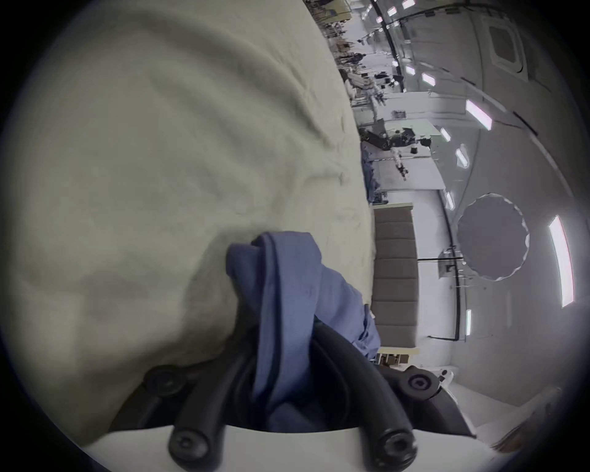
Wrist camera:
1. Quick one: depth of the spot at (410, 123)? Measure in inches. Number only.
123.5
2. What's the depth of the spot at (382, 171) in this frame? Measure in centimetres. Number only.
303.1
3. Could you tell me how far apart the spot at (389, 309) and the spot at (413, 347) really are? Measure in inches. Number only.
12.9
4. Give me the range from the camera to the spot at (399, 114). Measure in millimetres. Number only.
4137
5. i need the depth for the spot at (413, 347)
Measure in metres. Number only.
0.809
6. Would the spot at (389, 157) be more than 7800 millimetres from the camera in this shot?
No
